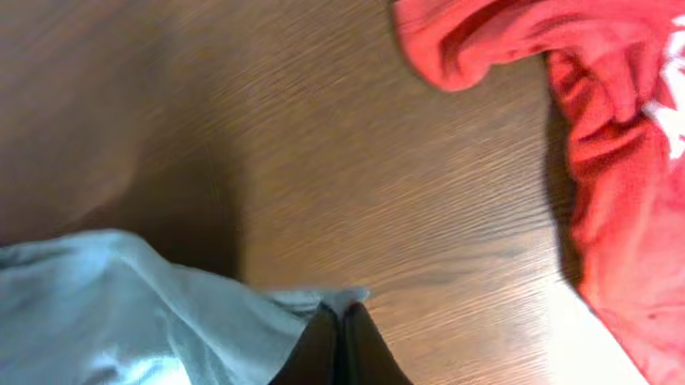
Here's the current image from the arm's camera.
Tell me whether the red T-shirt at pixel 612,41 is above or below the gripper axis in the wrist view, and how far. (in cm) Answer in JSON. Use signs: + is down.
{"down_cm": -6.8}
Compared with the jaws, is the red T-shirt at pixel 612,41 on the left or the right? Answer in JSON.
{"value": "right"}
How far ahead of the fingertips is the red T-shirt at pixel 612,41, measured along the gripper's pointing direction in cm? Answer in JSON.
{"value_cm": 14.1}
